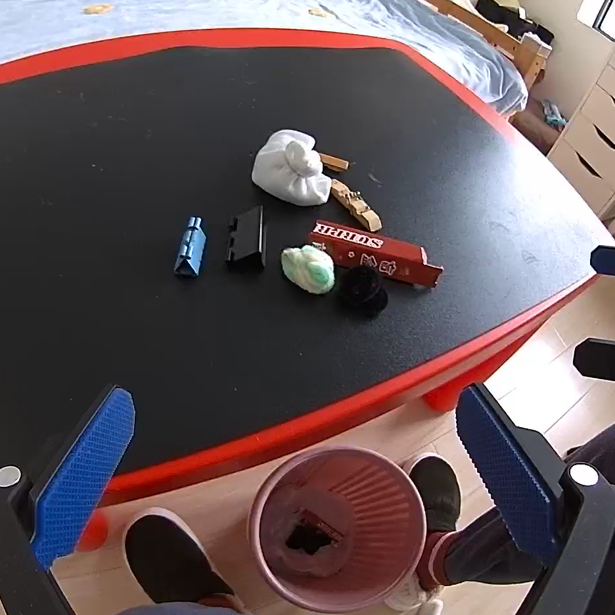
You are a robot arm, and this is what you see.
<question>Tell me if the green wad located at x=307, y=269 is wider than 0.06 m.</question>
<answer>no</answer>
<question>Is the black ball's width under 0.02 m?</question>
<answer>no</answer>
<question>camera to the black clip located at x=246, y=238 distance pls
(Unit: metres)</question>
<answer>0.255 m</answer>
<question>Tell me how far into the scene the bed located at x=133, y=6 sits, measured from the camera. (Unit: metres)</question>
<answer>0.691 m</answer>
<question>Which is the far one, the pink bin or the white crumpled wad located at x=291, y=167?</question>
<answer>the pink bin</answer>
